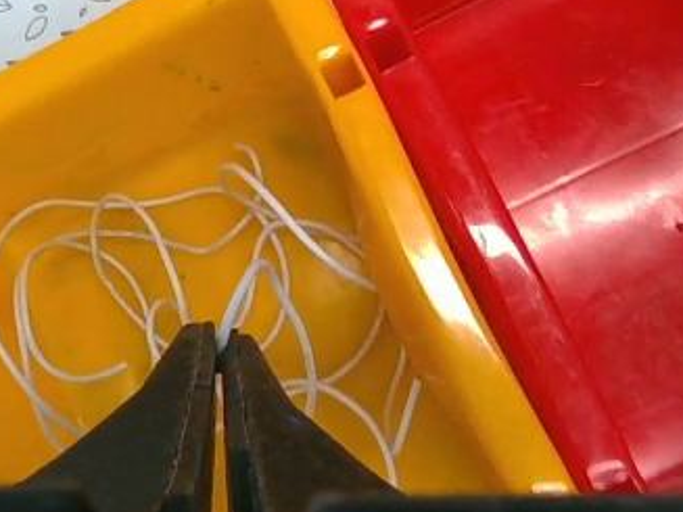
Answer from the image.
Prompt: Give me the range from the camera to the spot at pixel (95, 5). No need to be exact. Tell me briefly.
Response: Close to 24 centimetres.

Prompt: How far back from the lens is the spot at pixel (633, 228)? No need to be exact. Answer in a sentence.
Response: The depth is 22 centimetres.

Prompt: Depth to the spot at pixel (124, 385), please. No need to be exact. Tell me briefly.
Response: Approximately 23 centimetres.

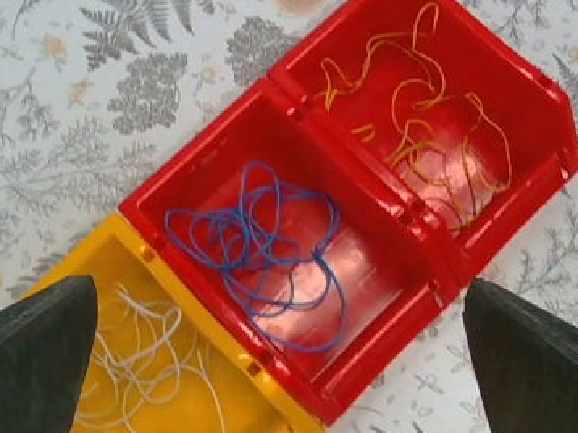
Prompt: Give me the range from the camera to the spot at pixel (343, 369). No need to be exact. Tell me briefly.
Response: Close to 38 centimetres.

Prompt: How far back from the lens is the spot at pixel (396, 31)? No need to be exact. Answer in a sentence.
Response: The depth is 45 centimetres.

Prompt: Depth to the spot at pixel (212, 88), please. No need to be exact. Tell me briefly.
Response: Approximately 47 centimetres.

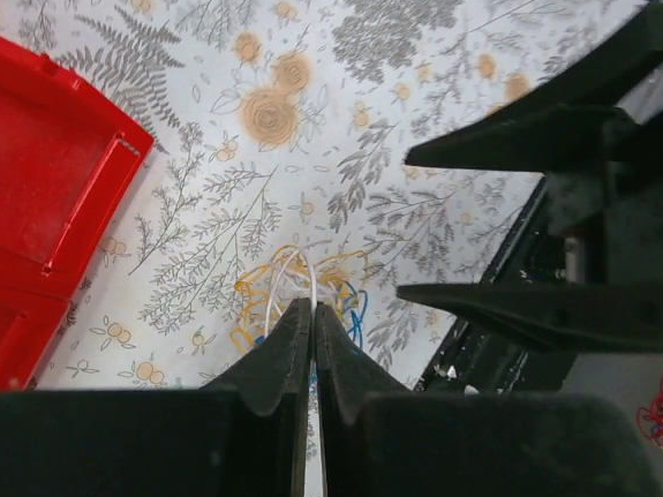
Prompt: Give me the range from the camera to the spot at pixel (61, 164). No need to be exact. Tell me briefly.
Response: Close to 31 centimetres.

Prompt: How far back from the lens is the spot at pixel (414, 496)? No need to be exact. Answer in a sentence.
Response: The depth is 3 centimetres.

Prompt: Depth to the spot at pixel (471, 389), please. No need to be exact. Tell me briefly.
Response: Approximately 42 centimetres.

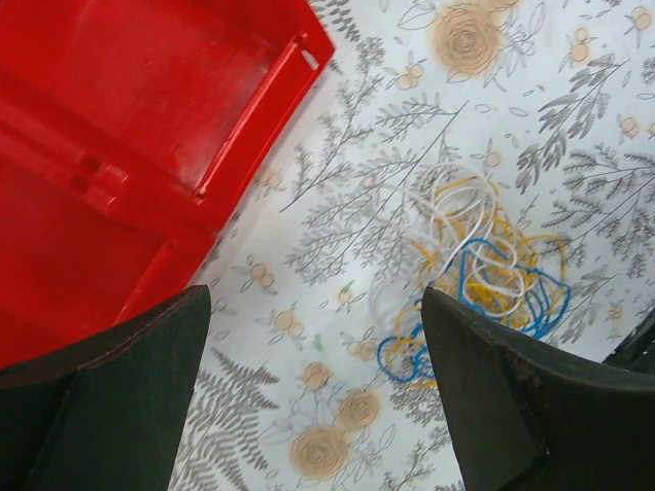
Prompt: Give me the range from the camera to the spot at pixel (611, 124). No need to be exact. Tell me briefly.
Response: Close to 27 centimetres.

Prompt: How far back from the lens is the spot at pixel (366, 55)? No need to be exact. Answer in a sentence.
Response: The depth is 25 centimetres.

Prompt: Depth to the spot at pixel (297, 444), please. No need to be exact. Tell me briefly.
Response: Approximately 27 centimetres.

